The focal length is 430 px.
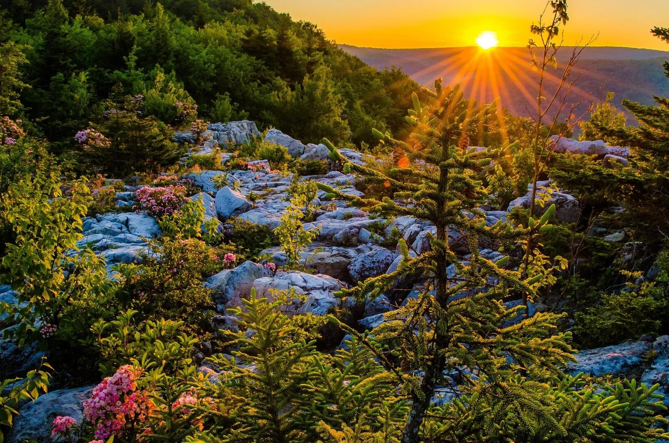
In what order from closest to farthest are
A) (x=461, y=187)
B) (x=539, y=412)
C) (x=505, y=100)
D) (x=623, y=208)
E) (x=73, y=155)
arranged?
(x=539, y=412), (x=461, y=187), (x=623, y=208), (x=73, y=155), (x=505, y=100)

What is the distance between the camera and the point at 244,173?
16083 mm

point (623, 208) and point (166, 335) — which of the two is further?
point (623, 208)

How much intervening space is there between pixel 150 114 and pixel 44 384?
64.2 ft

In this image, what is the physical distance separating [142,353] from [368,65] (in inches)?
1528

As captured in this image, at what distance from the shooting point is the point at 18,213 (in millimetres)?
5655

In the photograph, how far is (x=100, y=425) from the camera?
9.86 feet

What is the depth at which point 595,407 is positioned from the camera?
2.15 metres

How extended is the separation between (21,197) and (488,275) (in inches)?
303

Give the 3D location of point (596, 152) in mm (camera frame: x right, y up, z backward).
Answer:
(6793, 1785, -11145)

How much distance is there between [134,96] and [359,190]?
40.9 feet

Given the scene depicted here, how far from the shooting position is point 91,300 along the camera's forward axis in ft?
16.8

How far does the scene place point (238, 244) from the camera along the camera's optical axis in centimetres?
1030

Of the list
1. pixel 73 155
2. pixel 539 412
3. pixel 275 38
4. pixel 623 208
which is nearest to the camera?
pixel 539 412

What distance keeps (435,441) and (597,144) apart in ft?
37.8

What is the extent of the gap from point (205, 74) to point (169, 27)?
4.13 m

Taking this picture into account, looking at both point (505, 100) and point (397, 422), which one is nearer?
point (397, 422)

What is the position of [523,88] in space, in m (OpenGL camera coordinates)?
(4.32, 3.03, -9.86)

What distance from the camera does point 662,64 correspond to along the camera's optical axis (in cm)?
629

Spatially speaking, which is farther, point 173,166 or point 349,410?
point 173,166

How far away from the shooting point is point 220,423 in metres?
2.63

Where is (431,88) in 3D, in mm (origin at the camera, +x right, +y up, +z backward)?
(503, 689, -2249)

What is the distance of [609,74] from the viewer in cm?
4500
